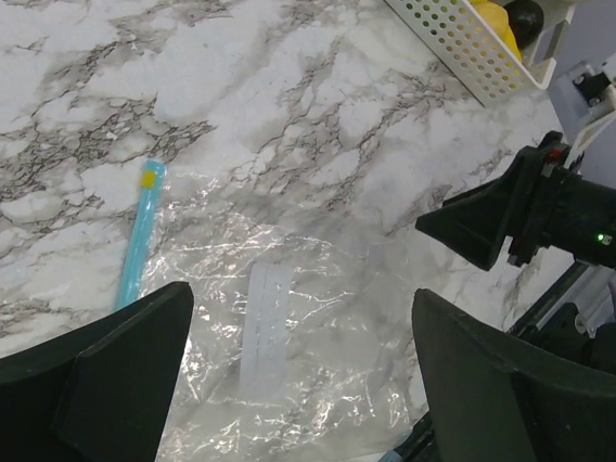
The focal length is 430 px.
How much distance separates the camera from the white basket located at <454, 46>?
Approximately 538 mm.
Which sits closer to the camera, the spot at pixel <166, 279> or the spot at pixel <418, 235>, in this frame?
The spot at pixel <166, 279>.
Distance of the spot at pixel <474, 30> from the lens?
Approximately 506 mm.
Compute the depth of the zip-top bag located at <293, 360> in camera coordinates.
Approximately 405 mm.
